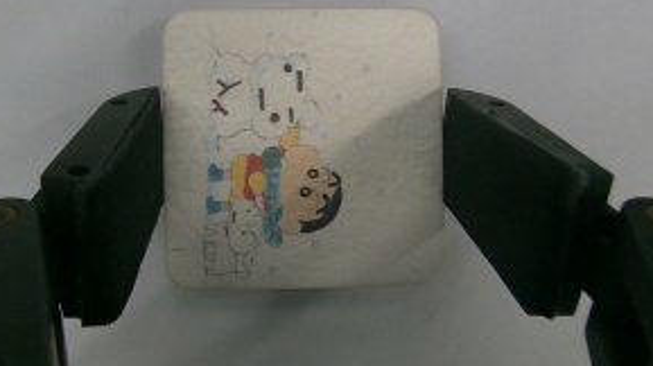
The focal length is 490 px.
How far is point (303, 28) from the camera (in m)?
0.09
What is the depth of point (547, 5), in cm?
11.6
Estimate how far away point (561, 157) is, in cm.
6.8
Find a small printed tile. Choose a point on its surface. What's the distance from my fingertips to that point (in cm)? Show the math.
Where the fingertips would meet: pixel (315, 128), depth ≈ 11.2 cm
Small printed tile: pixel (301, 89), depth ≈ 9.0 cm
Forward = object depth - fingertip depth = 9.0 - 11.2 = -2.2 cm
Right of the fingertips ≈ -0.4 cm
Down from the fingertips ≈ -0.8 cm
Total distance = √(forward² + right² + down²) = √((-2.2)² + (-0.4)² + (-0.8)²) = 2.4 cm
